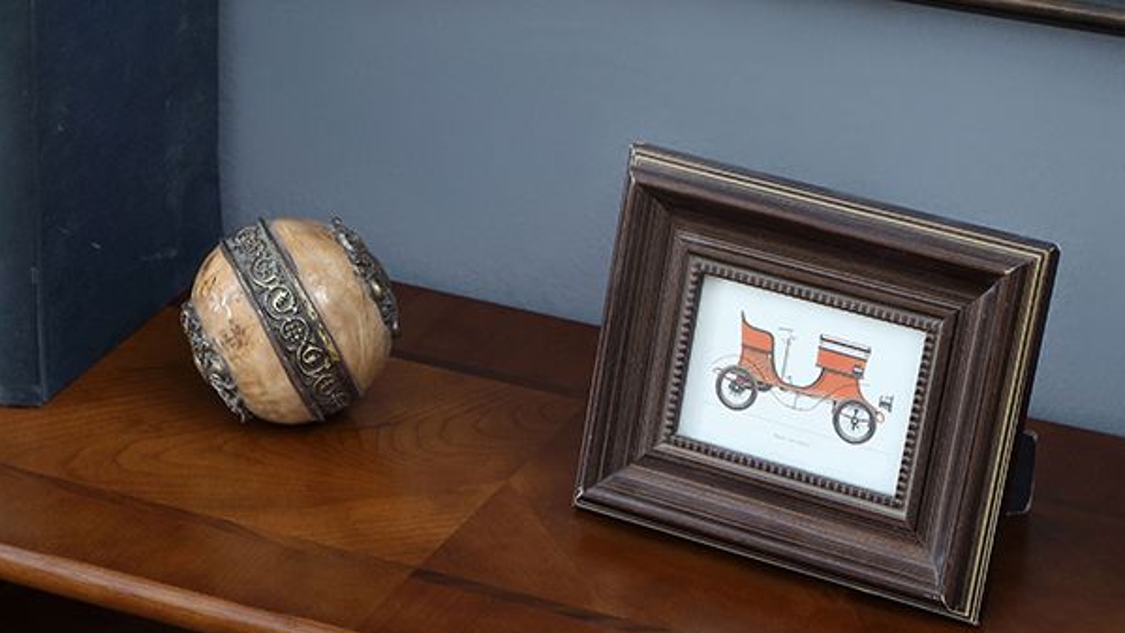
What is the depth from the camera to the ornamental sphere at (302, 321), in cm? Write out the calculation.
Edges: (181, 321), (398, 321)
Actual size across the line of sight ≈ 9.9 cm
Size in pixels = 398 - 181 = 217 px
Focal length ≈ 4040 px
Distance = focal length · actual size / size in pixels = 4040 · 9.9 / 217 = 184.3 cm
